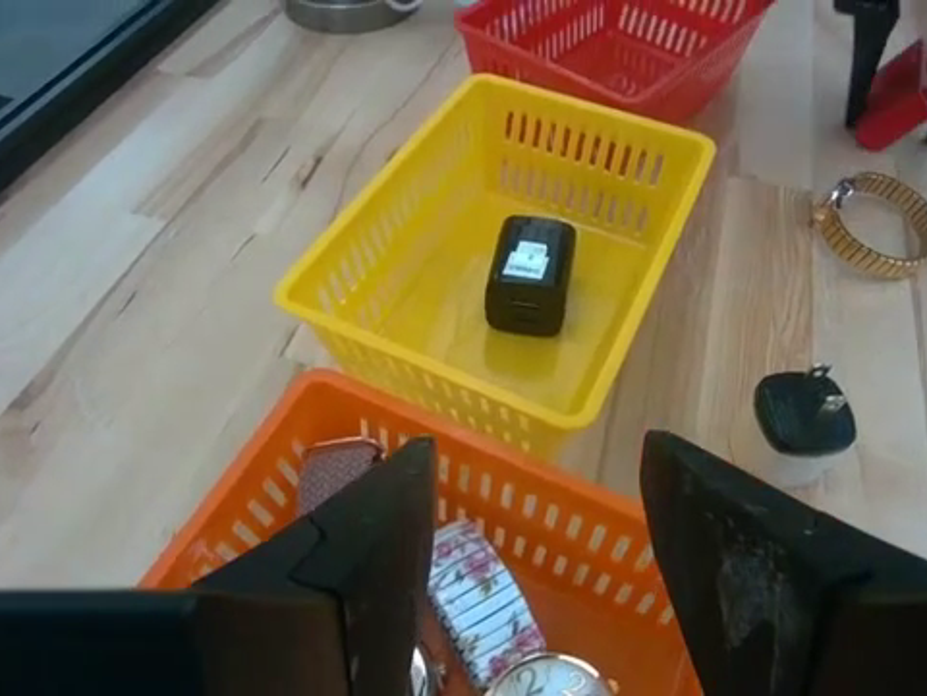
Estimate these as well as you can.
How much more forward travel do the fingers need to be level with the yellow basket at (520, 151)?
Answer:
Approx. 210 mm
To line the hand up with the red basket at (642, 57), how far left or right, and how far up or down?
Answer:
Right by 85 mm; up by 97 mm
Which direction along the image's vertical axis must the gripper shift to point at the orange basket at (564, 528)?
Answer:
Down
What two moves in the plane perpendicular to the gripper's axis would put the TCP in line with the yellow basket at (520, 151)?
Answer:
Right by 4 mm; up by 44 mm
